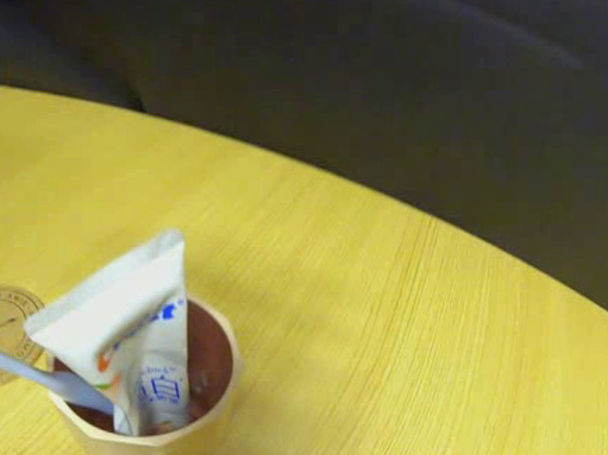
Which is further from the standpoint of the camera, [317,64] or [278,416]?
[317,64]

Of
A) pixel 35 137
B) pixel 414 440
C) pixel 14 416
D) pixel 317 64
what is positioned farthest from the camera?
pixel 35 137

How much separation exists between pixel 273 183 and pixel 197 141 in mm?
104

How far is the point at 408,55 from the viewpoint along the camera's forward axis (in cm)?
31.7

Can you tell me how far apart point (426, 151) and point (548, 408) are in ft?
0.818

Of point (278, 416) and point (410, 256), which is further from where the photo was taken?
point (410, 256)

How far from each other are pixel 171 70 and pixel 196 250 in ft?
0.743

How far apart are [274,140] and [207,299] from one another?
21.9 centimetres

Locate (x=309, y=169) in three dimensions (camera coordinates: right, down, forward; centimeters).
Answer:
(0.8, -6.5, 44.4)

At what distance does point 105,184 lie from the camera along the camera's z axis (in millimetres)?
373

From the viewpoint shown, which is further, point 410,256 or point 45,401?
point 410,256

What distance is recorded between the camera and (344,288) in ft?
1.073

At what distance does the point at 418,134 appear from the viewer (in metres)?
0.371

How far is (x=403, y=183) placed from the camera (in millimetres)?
419

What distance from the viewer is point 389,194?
1.435 ft

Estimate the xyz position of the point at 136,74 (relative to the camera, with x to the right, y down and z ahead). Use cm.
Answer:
(-16.4, -19.5, 43.8)

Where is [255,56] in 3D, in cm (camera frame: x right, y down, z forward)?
(-3.2, -17.2, 37.1)

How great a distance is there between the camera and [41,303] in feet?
0.853

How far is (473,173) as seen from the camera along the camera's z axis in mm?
375

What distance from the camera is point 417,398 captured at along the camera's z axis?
26.4 cm

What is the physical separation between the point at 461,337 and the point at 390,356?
67 mm

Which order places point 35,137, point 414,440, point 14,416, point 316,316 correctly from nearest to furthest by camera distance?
point 14,416
point 414,440
point 316,316
point 35,137

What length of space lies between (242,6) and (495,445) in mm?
406
